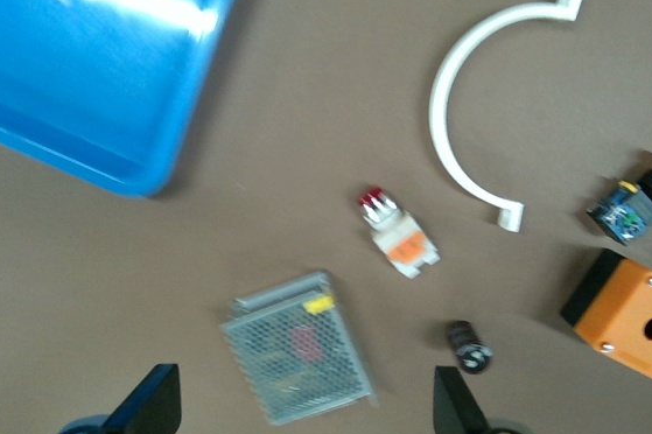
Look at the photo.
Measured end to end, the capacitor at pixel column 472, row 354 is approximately 49 millimetres.
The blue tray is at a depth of 374 millimetres.
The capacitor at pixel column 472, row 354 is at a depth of 384 millimetres.
